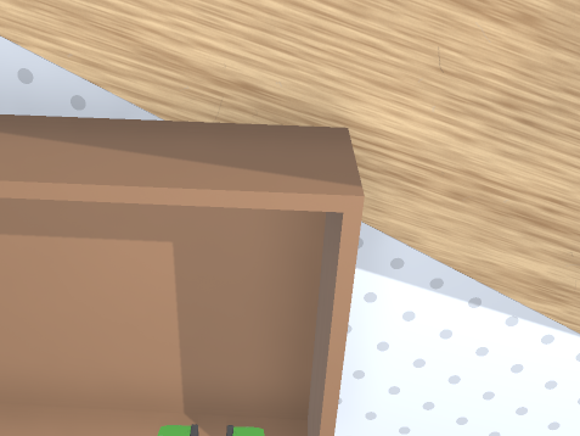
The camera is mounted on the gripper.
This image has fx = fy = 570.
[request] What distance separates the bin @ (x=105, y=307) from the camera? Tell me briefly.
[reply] Looks like 13.0 in.
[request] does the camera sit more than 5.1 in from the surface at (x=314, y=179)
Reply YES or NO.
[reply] YES
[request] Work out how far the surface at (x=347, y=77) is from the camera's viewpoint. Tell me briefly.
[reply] 10.7 in or so.
